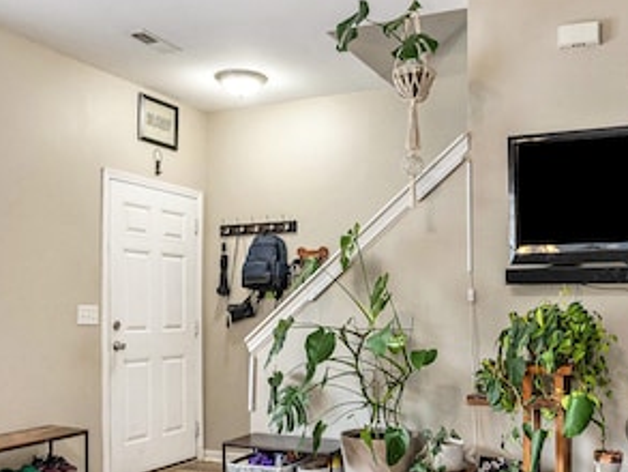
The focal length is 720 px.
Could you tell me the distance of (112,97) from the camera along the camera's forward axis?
16.5 feet

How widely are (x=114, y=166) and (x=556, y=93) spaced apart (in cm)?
296

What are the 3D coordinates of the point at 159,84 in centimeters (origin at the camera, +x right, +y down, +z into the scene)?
(-104, -102, 524)

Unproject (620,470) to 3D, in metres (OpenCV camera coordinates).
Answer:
(1.35, 1.03, 2.98)

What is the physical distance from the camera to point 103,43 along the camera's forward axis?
4.49 m

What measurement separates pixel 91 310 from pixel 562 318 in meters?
3.05

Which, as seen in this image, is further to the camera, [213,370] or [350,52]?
[213,370]

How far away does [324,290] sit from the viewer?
379 centimetres

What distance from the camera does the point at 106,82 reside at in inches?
197

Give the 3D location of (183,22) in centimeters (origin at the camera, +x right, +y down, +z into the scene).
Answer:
(-69, -114, 414)

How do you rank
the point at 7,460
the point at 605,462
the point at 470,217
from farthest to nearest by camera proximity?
the point at 7,460 > the point at 470,217 > the point at 605,462

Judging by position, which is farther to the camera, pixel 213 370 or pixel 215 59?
pixel 213 370

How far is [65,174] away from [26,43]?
2.50 ft

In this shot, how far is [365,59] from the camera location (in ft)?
15.5

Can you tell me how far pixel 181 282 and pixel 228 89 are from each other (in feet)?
4.82

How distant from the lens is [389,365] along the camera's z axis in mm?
3617

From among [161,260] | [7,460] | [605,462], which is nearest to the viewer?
[605,462]

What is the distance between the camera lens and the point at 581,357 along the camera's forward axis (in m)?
2.91

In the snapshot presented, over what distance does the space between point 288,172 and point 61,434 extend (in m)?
2.45

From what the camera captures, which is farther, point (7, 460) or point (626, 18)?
point (7, 460)

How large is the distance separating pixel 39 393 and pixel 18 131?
1.52 meters

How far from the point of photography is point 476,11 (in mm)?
3635

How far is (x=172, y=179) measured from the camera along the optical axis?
218 inches
